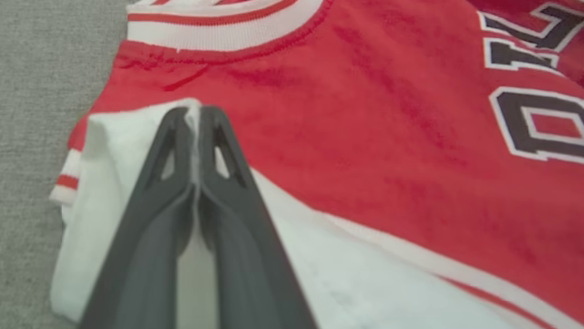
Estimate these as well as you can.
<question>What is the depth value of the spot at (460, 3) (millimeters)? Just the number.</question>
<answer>198</answer>
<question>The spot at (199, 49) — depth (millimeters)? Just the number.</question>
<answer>169</answer>
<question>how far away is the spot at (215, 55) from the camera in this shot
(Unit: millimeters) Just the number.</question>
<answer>170</answer>
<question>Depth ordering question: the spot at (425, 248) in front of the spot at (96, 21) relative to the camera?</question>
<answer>yes</answer>
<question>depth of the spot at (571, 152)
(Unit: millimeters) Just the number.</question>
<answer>168</answer>
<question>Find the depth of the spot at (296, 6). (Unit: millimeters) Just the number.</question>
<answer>185</answer>
